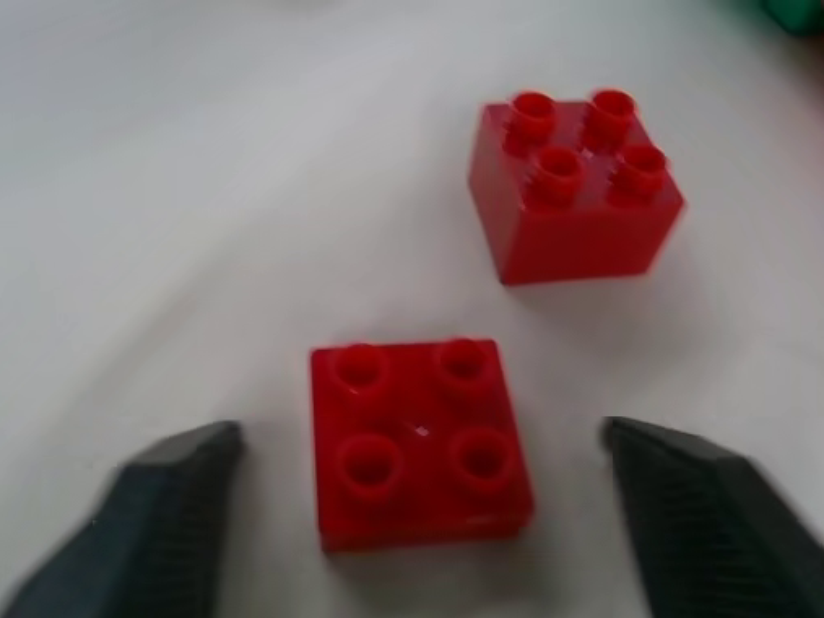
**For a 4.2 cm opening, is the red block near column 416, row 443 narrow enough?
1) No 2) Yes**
2)

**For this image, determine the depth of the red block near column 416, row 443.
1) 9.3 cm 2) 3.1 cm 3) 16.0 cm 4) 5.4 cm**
1)

